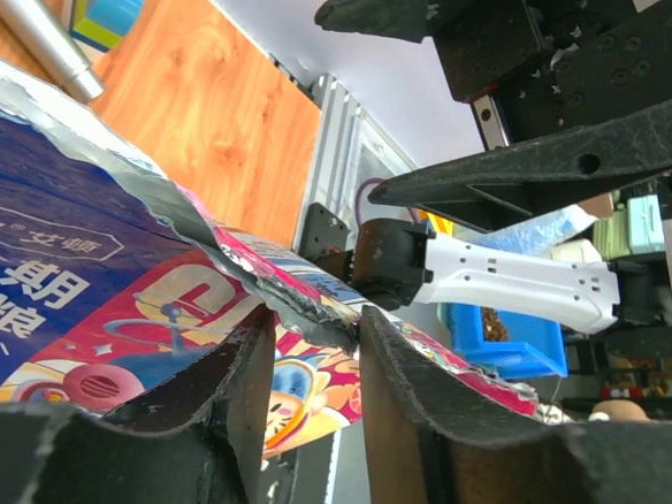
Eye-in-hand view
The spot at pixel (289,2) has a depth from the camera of 605 mm.
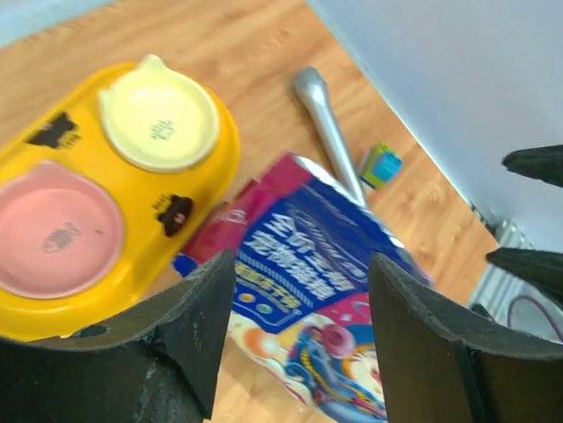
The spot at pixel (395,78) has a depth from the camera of 721 mm.
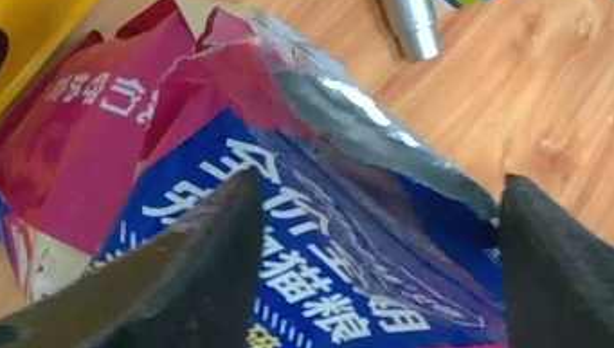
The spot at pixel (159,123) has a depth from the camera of 212 mm.
